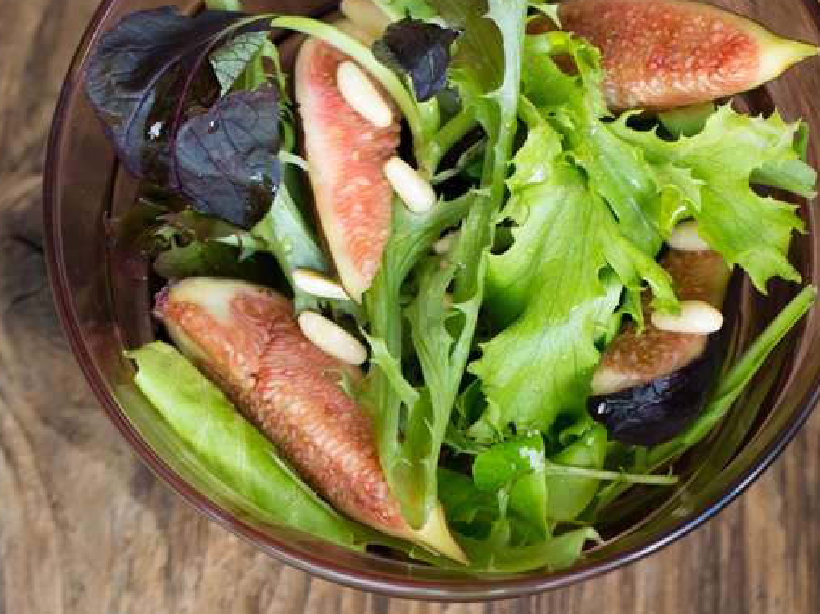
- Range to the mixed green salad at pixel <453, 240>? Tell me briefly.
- About 416 millimetres.
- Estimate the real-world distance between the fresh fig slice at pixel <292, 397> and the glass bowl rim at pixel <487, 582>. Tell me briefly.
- Just about 45 millimetres.
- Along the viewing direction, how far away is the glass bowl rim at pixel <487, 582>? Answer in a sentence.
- The glass bowl rim at pixel <487, 582> sits about 411 millimetres away.
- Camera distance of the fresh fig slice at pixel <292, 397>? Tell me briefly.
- Roughly 424 millimetres.
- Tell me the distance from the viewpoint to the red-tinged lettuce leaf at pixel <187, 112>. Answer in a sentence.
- The depth is 400 millimetres.
